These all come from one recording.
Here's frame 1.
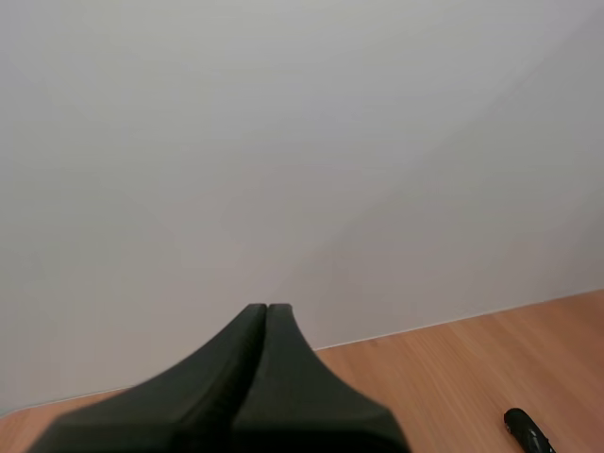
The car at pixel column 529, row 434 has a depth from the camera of 40.4cm.
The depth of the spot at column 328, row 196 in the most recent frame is 44.9cm.
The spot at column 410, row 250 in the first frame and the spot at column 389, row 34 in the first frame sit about 27.6cm from each other.
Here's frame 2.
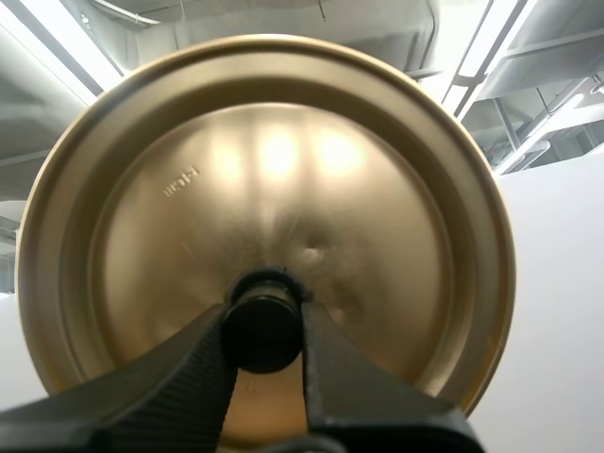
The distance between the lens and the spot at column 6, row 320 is 54.0cm.
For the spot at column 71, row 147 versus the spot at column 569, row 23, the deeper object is the spot at column 569, row 23.
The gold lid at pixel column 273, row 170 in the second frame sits 14.2cm from the camera.
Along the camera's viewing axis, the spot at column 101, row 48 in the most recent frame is 111.6cm out.
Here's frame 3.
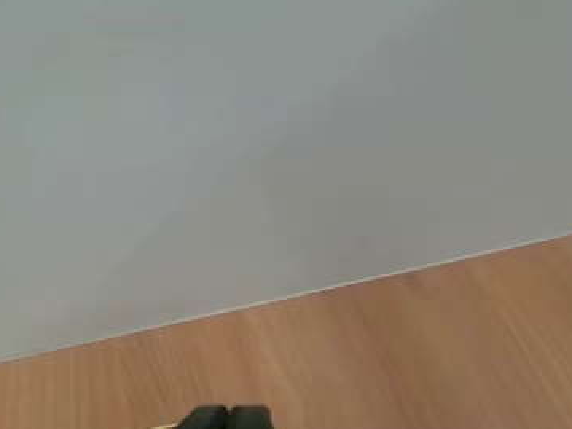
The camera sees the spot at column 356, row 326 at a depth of 45.0cm.
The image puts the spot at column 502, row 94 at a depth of 38.7cm.
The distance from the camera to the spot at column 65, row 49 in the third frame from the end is 32.3cm.
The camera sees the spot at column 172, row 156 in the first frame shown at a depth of 38.7cm.
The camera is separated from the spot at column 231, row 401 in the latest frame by 40.9cm.
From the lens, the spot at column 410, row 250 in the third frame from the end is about 51.4cm away.
